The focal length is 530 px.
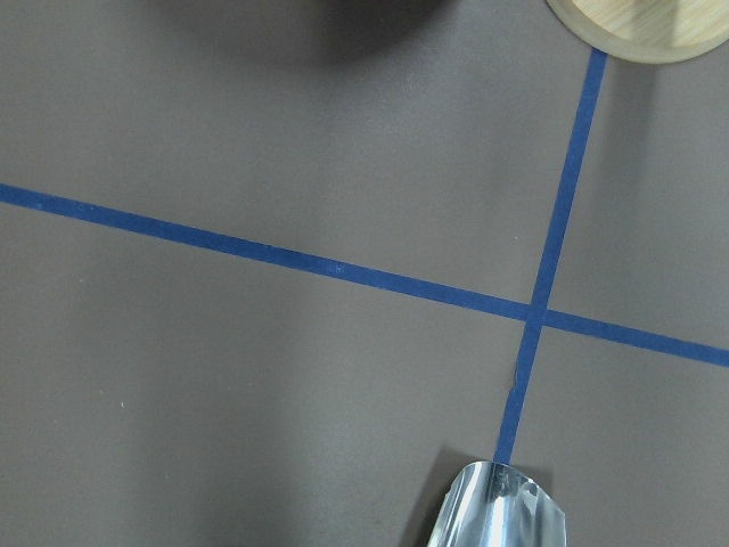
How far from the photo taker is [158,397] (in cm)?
29.6

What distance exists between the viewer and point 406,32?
0.984ft

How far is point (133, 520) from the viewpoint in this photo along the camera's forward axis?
0.30 m

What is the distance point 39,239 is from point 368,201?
0.602 feet

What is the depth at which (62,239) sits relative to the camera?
11.46 inches

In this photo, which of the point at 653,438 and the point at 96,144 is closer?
the point at 96,144

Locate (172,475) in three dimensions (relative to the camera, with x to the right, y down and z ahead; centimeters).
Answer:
(-10.9, 11.5, 29.8)

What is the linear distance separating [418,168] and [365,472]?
0.18 metres

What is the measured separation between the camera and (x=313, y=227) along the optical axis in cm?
29.9

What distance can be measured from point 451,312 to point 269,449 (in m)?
0.13

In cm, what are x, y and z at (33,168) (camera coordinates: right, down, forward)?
(-18.3, -5.7, 28.9)

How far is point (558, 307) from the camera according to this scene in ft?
1.01

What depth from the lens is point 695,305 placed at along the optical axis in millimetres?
313

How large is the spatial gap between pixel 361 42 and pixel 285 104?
5.6 centimetres

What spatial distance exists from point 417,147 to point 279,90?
0.08 meters

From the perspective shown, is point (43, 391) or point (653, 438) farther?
point (653, 438)

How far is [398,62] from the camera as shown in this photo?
30.0 centimetres

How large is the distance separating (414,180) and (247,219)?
0.10 metres

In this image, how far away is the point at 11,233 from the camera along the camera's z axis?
0.29 meters

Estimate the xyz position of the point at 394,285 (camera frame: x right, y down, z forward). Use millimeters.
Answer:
(16, 8, 302)
